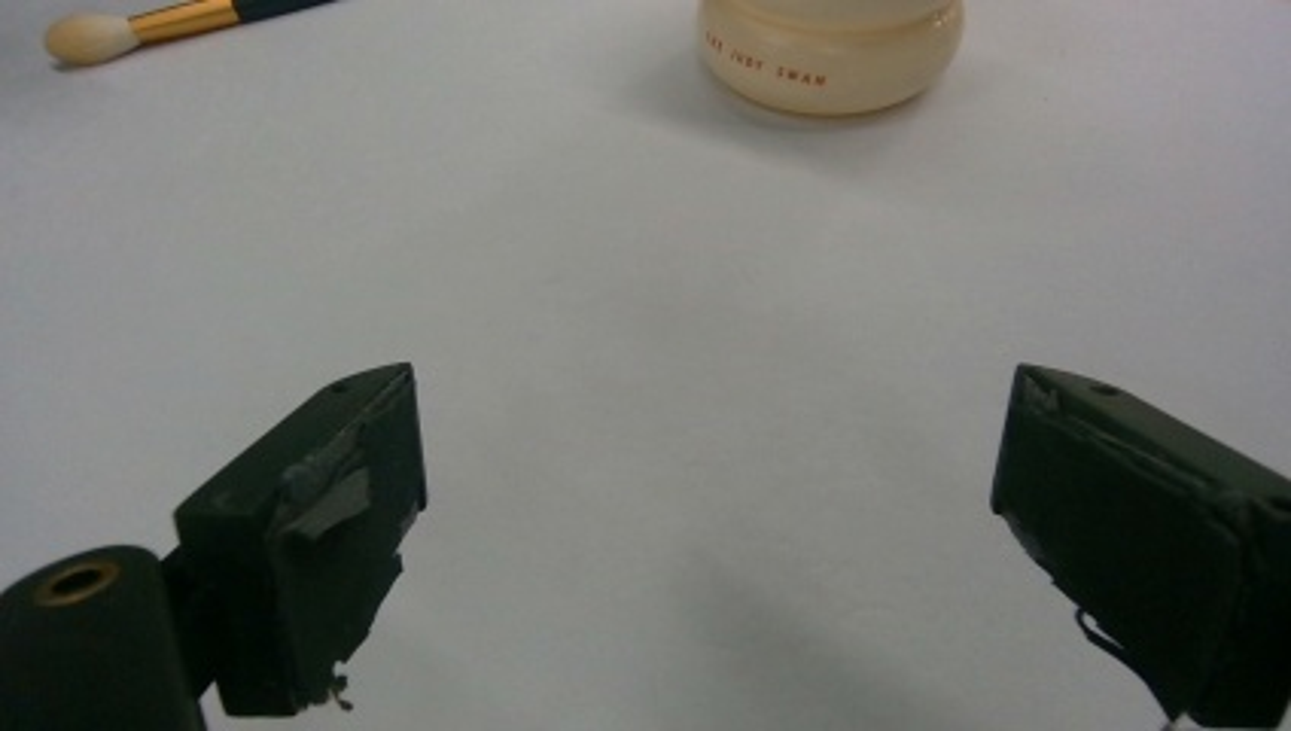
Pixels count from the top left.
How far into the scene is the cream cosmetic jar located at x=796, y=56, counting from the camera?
9.1 inches

